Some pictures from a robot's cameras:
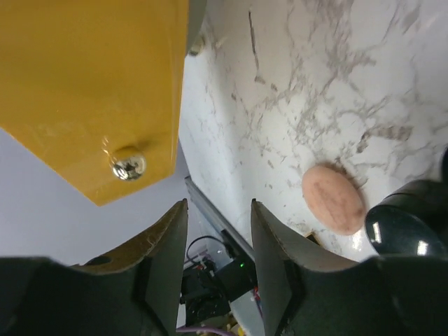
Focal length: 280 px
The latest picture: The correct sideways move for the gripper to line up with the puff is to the right.
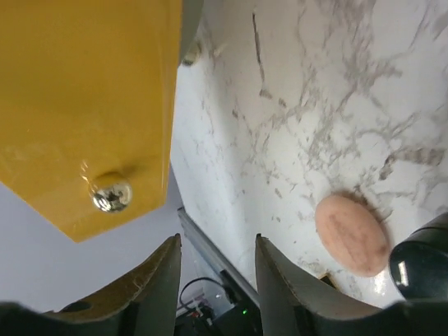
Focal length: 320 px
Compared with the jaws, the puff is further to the right in the image.
